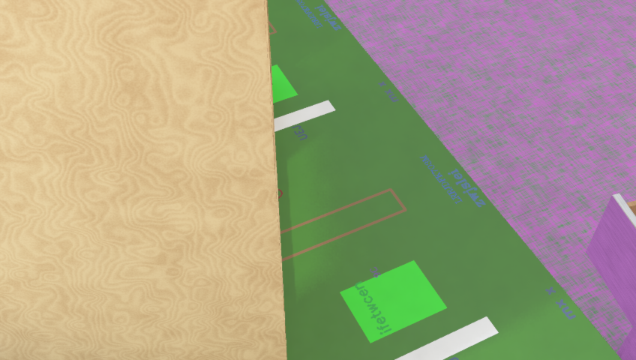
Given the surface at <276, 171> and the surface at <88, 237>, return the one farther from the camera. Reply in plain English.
That would be the surface at <276, 171>.
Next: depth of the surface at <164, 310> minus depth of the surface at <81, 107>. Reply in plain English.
Looks like 14.5 cm.
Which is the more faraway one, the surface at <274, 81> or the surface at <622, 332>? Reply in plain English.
The surface at <622, 332>, I'd say.
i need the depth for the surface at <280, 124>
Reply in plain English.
It's about 97.2 cm away.
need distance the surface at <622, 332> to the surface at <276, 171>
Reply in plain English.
I get 113.4 cm.
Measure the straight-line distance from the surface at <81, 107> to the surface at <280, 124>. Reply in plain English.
roughly 60.8 cm
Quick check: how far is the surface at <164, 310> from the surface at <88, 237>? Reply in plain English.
About 9.2 cm.
